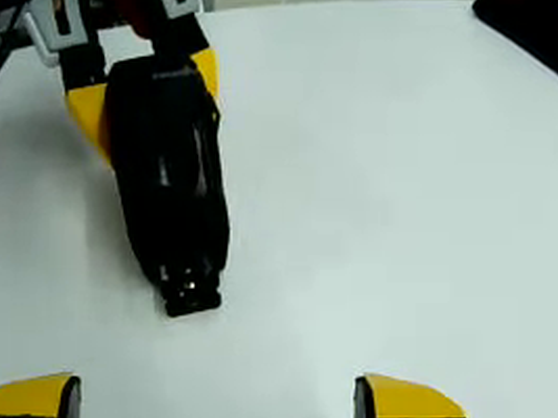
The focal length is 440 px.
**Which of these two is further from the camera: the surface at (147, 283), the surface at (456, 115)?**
the surface at (456, 115)

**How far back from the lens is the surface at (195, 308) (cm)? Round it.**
19 cm

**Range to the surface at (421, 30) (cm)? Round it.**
45 cm

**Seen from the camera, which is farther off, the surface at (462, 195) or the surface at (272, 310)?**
the surface at (462, 195)

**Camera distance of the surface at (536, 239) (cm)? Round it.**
22 cm

